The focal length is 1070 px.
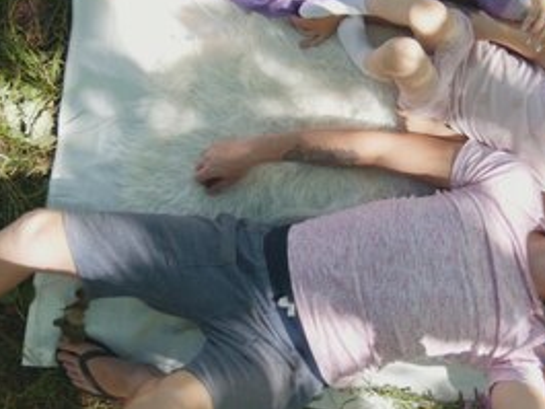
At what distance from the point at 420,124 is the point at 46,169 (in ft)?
4.04

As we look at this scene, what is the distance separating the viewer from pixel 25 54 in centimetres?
354

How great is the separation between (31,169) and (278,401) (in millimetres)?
1100

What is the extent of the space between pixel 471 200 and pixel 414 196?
0.80 feet

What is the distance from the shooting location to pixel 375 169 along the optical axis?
3.55 meters

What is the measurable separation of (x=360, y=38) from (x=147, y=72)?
0.71 meters

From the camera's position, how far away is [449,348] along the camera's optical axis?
3.25m

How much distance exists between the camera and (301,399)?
10.8 ft

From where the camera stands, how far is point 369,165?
352 cm

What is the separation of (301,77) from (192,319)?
91cm

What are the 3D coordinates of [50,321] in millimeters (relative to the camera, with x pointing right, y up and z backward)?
(-692, -366, -3398)

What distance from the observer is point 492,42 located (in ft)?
11.5

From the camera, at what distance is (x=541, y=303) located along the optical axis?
331cm

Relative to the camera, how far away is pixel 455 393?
3.52 metres

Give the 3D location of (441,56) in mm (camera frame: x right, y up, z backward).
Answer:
(544, 477, -3434)

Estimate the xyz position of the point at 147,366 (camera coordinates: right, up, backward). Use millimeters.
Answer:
(-388, -505, -3367)

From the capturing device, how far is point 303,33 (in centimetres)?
364

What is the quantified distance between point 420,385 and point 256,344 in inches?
25.1
